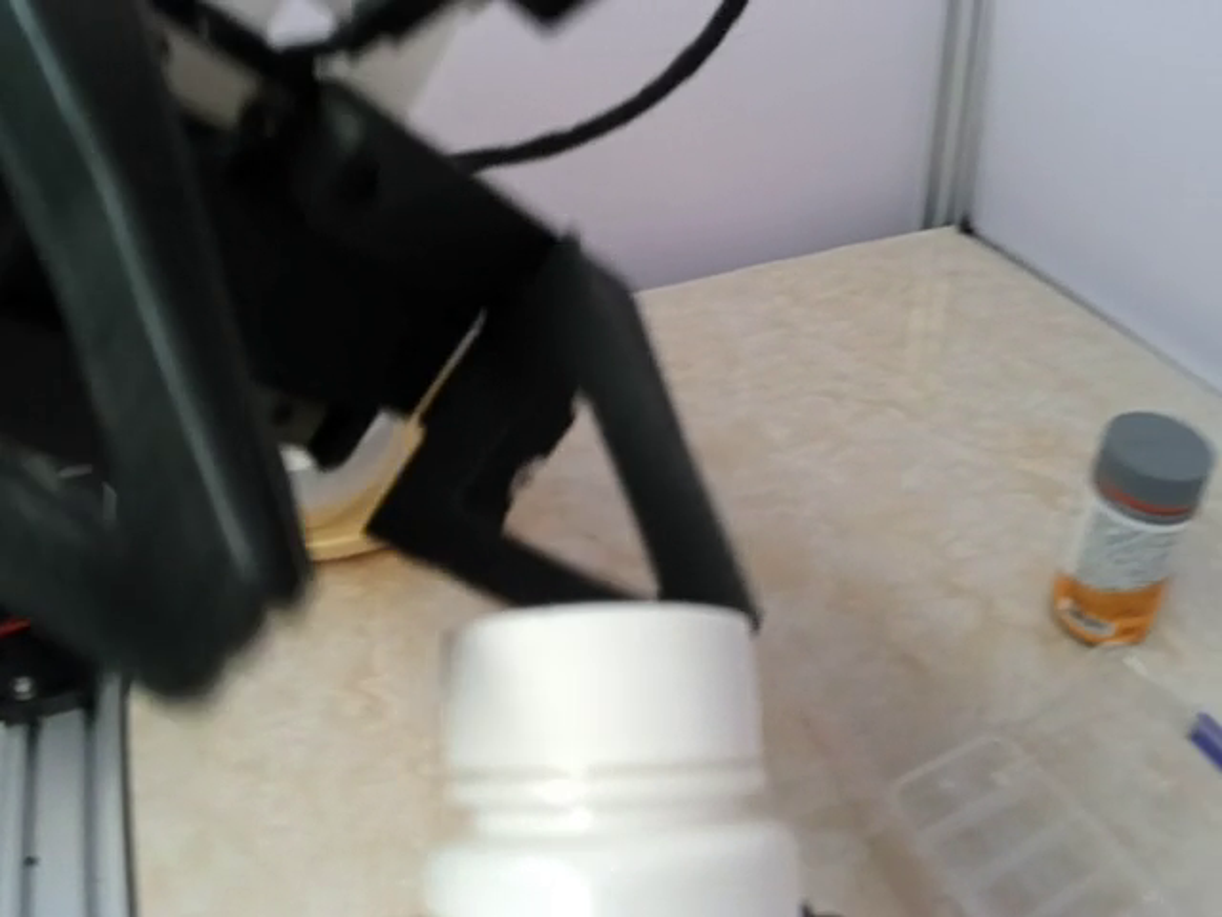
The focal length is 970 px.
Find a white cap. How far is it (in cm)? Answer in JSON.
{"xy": [569, 688], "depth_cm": 7.4}
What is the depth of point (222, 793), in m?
0.401
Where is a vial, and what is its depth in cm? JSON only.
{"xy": [1152, 463], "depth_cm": 38.6}
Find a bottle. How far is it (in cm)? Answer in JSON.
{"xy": [604, 759], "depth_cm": 7.1}
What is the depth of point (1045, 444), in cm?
57.8
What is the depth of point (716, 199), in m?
0.802
